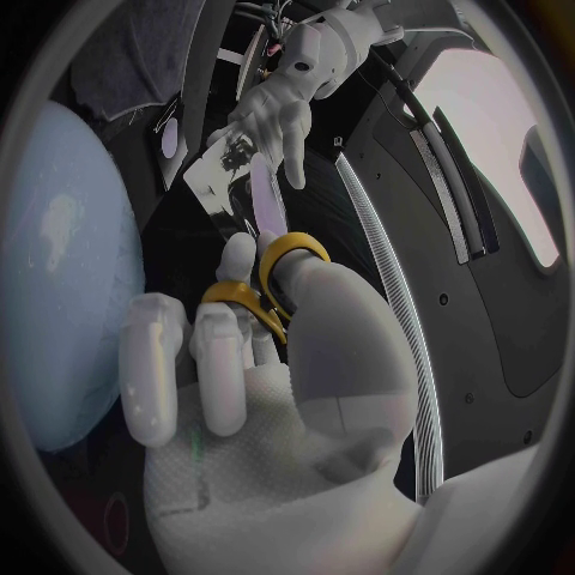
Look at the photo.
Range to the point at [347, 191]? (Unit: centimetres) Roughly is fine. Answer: ~215 centimetres
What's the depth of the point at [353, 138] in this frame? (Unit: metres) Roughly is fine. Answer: ~2.11 metres
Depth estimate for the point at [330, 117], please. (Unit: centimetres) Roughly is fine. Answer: ~198 centimetres
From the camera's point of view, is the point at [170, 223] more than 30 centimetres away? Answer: Yes
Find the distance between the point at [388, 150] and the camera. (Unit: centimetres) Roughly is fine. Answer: ~146 centimetres
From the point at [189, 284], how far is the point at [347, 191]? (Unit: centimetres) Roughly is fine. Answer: ~235 centimetres
